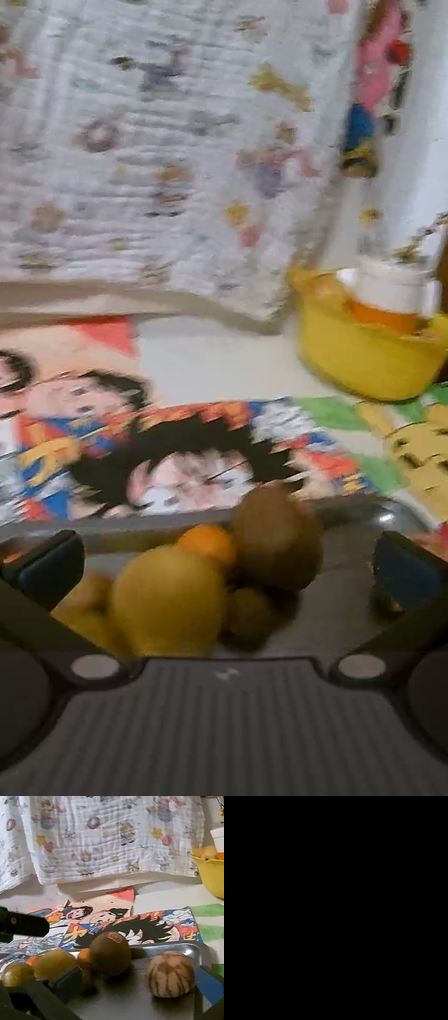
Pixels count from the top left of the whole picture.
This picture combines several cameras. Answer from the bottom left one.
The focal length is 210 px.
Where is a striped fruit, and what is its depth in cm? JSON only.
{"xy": [170, 974], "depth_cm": 19.3}
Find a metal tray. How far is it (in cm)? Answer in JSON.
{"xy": [190, 949], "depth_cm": 27.7}
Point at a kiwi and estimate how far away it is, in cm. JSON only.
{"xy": [111, 955], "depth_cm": 25.3}
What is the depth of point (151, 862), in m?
0.519
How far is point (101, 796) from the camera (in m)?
0.463
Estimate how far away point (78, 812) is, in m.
0.482
